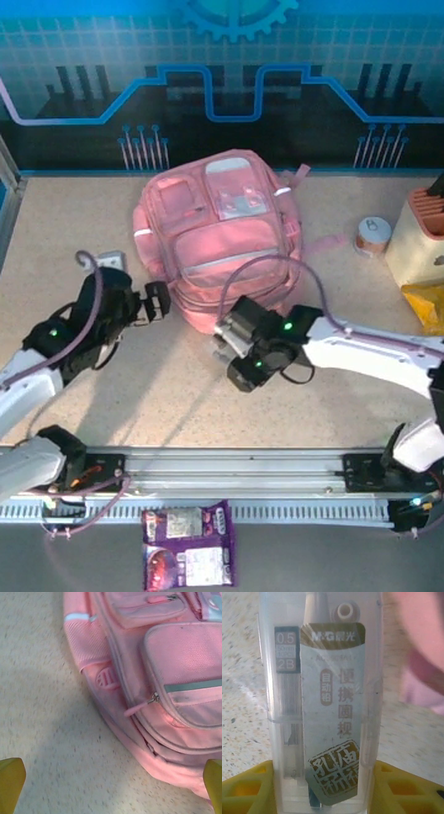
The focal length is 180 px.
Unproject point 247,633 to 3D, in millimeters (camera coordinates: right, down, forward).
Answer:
(-75, -61, 153)

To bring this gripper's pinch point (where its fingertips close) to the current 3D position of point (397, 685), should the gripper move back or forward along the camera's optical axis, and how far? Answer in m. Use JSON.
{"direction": "forward", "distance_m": 0.060}

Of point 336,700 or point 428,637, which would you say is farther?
point 428,637

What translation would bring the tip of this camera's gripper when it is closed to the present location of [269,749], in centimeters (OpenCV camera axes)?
(-5.4, 0.8, 7.3)

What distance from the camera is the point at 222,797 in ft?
0.189

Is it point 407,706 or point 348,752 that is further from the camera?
point 407,706

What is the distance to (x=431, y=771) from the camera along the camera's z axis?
160mm

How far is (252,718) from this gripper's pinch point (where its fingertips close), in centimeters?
10.1

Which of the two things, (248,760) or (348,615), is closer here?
(348,615)

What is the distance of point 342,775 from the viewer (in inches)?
2.81

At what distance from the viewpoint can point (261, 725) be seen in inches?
6.41

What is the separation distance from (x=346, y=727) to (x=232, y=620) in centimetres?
14.9

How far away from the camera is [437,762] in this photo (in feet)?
0.521

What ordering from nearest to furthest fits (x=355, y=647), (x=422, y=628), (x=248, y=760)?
(x=355, y=647), (x=422, y=628), (x=248, y=760)

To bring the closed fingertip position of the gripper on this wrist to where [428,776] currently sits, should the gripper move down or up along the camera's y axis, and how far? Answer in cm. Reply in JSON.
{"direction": "down", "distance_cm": 2.9}

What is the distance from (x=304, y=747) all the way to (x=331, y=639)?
0.041 metres

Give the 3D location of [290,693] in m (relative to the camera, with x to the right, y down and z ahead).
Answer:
(-0.016, -0.004, 0.069)

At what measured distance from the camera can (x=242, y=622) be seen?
15.1 centimetres

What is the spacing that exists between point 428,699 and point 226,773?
0.198 meters

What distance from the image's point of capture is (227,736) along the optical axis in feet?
0.545

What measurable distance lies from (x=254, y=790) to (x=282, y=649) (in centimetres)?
5.5

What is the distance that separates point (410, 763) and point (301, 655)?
142 millimetres

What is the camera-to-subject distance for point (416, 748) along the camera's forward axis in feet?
0.519

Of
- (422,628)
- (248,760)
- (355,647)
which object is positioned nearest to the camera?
(355,647)

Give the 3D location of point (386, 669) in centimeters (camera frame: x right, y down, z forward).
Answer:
(4.3, -2.8, 15.1)

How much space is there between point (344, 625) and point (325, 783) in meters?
0.060

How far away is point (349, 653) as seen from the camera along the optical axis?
0.203 feet
